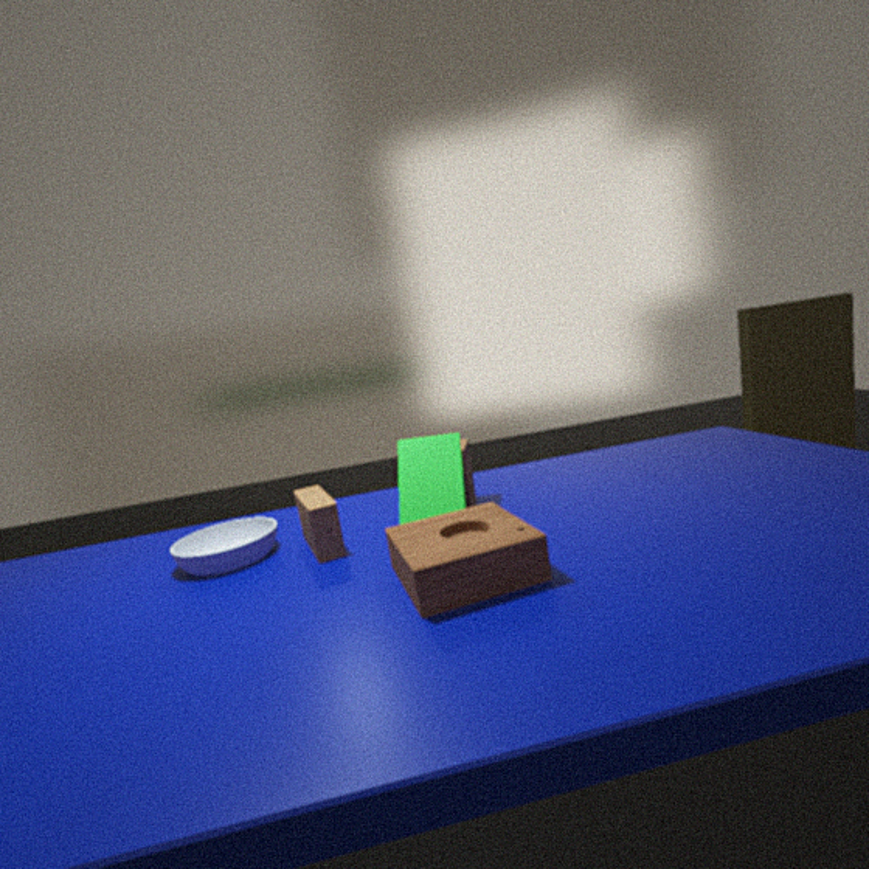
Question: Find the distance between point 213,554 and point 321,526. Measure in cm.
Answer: 11.1 cm.

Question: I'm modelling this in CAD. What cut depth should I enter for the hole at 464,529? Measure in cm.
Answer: 1.0 cm.

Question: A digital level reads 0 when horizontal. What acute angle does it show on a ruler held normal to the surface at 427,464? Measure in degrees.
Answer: 33°.

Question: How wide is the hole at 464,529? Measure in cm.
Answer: 4.3 cm.

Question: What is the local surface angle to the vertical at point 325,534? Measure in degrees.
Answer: 0°.

